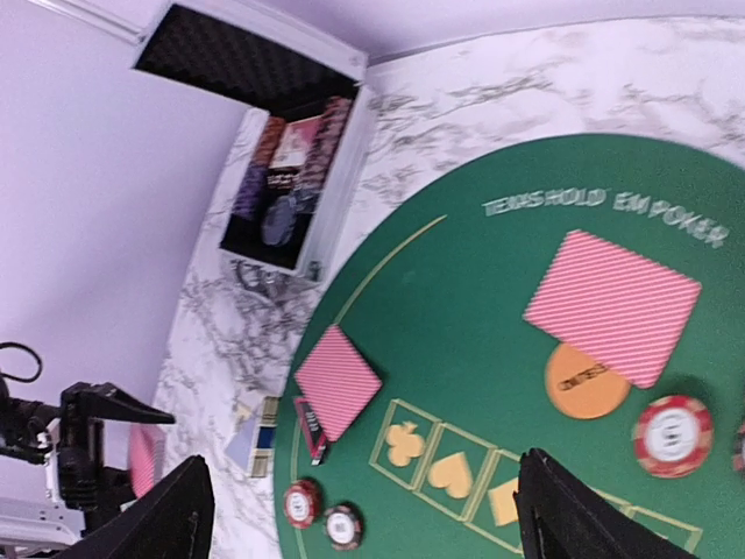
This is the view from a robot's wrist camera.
If the items were numbered upward starting from the bottom of the picture, which of the card at [609, 302] or the orange disc gets the smaller number? Return JSON.
Answer:
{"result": "the orange disc"}
Going from the top of the image toward the bottom, which do you get to later: the orange disc or the card at [609, 302]? Return JSON.
Answer:
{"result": "the orange disc"}
If the orange disc were knocked straight sideways toward the closer of the photo's left and right edges, which edge would it head for, left or right? Return JSON.
Answer:
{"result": "right"}
Would moving the gripper right in the camera's view bring it closer to the orange disc? Return JSON.
Answer:
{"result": "yes"}
